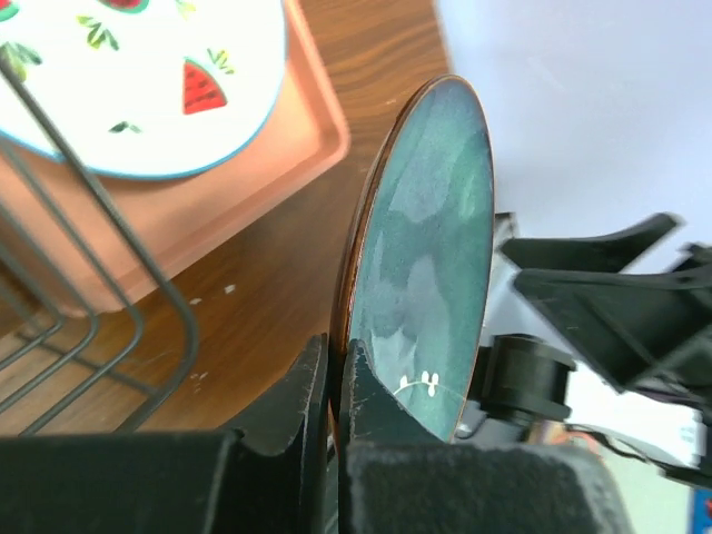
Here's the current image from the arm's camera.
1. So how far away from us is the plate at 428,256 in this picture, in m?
approximately 0.203 m
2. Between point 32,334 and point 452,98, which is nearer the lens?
point 452,98
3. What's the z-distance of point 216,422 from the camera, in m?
approximately 0.304 m
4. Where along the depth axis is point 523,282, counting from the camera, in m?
approximately 0.241 m
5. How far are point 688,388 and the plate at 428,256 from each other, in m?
approximately 0.195 m
